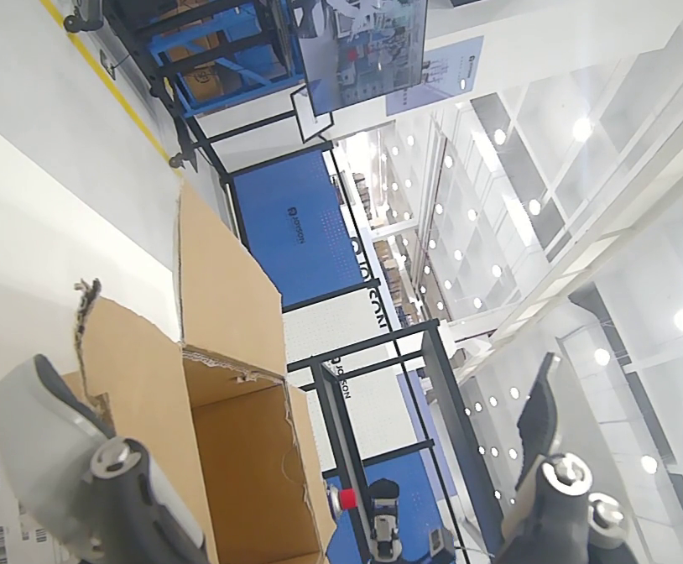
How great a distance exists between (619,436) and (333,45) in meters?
5.42

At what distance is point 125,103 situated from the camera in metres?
2.35

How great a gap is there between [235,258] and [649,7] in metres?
4.85

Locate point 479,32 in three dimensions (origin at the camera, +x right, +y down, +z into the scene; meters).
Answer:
(1.108, -1.995, 3.412)

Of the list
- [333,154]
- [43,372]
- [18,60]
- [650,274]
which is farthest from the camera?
[650,274]

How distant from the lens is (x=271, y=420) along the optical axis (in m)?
0.52

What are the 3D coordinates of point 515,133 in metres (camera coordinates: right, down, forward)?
(2.170, -1.849, 5.188)

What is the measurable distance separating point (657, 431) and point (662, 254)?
6.995 ft

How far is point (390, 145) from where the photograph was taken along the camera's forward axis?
5380 mm

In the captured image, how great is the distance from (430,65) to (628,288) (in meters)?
3.63

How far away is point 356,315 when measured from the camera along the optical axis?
10.633ft

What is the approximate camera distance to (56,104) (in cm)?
166.0

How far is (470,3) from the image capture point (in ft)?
11.22

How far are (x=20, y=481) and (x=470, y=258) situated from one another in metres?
6.19

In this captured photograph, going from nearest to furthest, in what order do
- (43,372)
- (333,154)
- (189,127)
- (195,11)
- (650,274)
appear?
1. (43,372)
2. (195,11)
3. (189,127)
4. (333,154)
5. (650,274)

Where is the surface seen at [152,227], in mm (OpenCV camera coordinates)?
(-995, -282, 2172)

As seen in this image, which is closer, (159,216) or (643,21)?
(159,216)

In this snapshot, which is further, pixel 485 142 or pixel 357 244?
pixel 485 142

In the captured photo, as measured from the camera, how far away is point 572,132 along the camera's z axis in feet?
15.83

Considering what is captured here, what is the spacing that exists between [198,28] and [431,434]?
317.0cm

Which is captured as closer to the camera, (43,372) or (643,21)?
(43,372)

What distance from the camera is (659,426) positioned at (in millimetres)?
4460

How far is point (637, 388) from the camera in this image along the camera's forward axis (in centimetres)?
472.9
